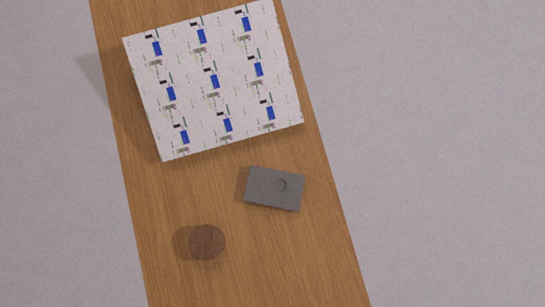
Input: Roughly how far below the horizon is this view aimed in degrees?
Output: 79 deg
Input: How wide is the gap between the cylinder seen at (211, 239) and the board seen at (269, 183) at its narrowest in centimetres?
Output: 4.1 cm
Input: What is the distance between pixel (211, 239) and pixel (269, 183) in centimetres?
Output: 8.8 cm
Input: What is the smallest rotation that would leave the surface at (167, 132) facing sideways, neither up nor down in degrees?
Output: 69 deg
